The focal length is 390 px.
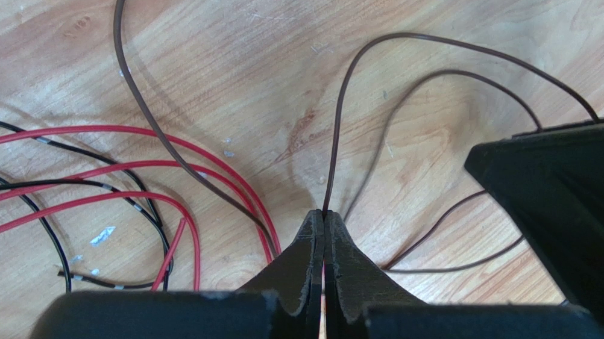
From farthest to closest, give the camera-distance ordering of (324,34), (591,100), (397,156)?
(591,100) > (397,156) > (324,34)

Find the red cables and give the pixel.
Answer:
[71,128]

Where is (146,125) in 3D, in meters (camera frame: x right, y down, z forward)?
(-0.048, -0.014, 0.125)

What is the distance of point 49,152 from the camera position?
0.389 feet

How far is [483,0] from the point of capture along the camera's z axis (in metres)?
0.153

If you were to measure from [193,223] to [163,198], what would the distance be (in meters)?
0.015

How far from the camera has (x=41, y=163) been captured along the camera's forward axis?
0.119m

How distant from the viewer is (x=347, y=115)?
14.8 centimetres

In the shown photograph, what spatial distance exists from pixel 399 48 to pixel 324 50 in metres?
0.031

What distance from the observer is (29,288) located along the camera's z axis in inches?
5.07

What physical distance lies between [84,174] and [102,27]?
0.042 metres

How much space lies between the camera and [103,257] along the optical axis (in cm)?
13.4

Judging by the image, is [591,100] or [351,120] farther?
[591,100]

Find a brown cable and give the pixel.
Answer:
(424, 37)

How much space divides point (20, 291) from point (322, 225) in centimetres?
9.8

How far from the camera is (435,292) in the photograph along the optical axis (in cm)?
19.8

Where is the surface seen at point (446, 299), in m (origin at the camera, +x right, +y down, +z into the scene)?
(0.077, 0.070, 0.203)

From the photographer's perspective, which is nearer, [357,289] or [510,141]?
[357,289]

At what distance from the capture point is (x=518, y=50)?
6.57 inches
